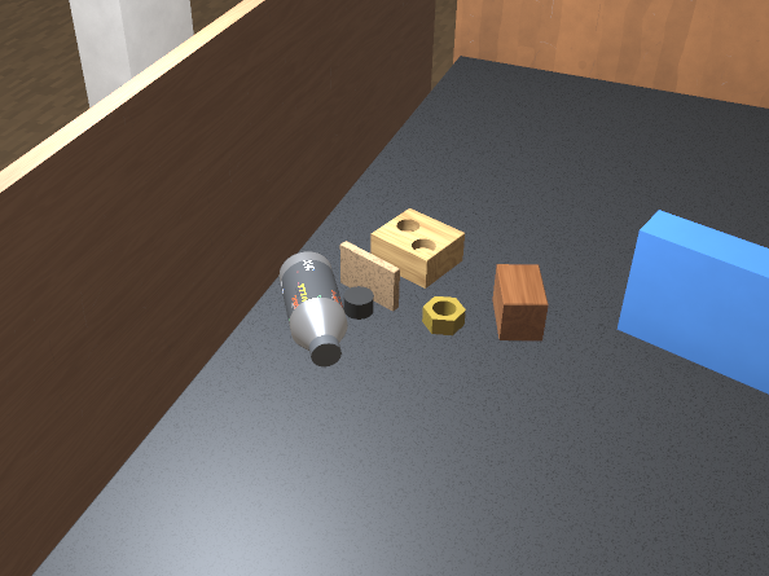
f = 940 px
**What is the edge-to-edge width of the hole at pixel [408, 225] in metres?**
Approx. 0.027 metres.

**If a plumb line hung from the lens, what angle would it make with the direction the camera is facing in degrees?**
Approx. 53 degrees.

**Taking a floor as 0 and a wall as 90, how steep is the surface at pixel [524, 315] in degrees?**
Approx. 90 degrees.

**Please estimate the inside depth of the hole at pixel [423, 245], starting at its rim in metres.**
Approx. 0.013 metres.

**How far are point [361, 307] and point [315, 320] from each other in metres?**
Approx. 0.084 metres.

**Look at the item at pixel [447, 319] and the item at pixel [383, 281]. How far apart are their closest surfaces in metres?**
Approx. 0.033 metres.

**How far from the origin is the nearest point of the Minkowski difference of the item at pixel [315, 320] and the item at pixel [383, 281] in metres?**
Approx. 0.017 metres.

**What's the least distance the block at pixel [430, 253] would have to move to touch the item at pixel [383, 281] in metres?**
Approx. 0.044 metres.

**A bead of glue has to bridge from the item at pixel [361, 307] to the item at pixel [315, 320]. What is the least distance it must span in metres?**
Approx. 0.008 metres.

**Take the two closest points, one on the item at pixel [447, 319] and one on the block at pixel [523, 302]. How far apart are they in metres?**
Approx. 0.034 metres.

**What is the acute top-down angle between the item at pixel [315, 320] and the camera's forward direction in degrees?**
Approx. 13 degrees.

